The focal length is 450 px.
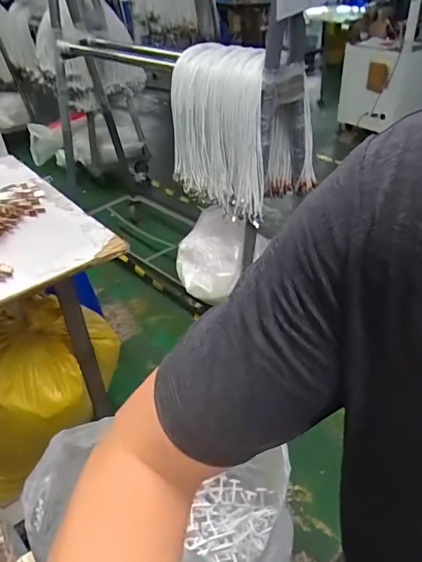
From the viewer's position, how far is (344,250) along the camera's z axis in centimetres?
22.9

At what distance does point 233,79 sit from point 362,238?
3.996 ft

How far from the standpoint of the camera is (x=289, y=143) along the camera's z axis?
138.2cm

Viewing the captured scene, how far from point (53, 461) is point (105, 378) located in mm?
335

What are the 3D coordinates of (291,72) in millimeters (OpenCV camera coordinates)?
(224, -581, 1238)

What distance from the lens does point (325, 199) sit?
246 mm

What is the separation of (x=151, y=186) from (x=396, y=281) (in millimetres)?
2781

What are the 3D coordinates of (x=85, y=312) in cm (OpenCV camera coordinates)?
(-30.3, 7.5, 108.9)

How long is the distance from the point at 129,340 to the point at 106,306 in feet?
0.824

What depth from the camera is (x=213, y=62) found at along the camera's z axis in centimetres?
134.5

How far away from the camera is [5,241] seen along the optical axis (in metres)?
0.842

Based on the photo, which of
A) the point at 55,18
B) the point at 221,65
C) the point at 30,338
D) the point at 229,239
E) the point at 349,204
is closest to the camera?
the point at 349,204

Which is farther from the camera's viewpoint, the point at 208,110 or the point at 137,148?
the point at 137,148

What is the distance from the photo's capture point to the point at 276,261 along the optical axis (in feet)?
0.887

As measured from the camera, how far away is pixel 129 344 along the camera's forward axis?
174.6 cm

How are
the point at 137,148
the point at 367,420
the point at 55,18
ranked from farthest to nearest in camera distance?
the point at 137,148
the point at 55,18
the point at 367,420

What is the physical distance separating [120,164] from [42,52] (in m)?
0.736

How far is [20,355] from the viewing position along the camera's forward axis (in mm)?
922

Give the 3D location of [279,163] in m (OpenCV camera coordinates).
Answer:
(0.221, -0.379, 1.433)

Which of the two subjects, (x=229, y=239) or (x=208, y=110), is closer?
(x=208, y=110)

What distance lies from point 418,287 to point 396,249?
0.069 feet

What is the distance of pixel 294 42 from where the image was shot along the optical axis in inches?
48.22

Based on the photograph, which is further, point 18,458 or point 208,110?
point 208,110
